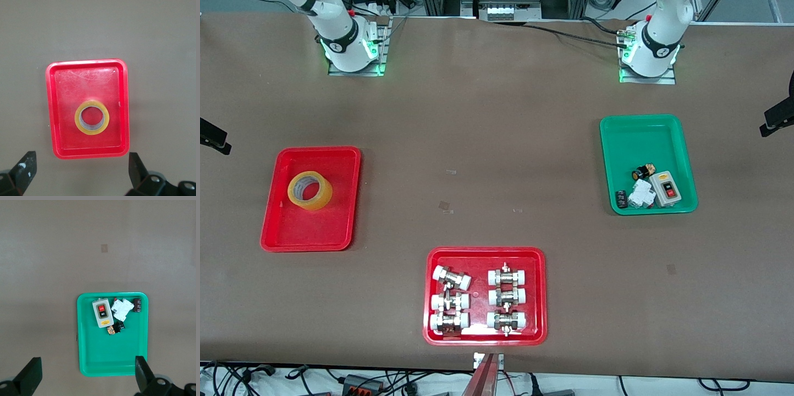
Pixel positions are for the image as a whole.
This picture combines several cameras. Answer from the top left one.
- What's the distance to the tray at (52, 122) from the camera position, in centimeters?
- 52.8 centimeters
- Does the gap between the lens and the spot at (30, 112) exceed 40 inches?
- No
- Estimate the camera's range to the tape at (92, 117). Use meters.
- 0.559 meters
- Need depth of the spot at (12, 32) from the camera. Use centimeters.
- 51.7 centimeters
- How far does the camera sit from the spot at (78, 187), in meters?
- 0.591 meters
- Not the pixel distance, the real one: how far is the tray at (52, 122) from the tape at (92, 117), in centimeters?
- 13.8 centimeters
